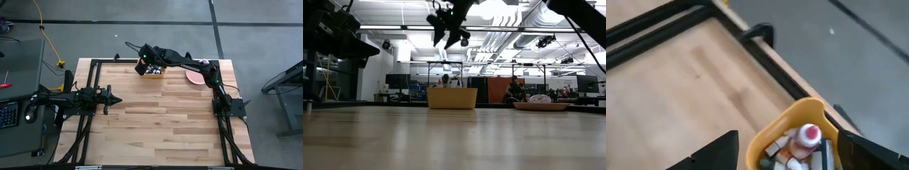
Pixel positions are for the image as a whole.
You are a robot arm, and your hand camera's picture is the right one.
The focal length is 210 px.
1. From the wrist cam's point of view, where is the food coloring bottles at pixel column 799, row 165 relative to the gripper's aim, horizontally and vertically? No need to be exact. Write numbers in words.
three centimetres right, fourteen centimetres down
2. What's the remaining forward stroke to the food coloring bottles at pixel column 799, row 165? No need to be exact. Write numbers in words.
sixteen centimetres
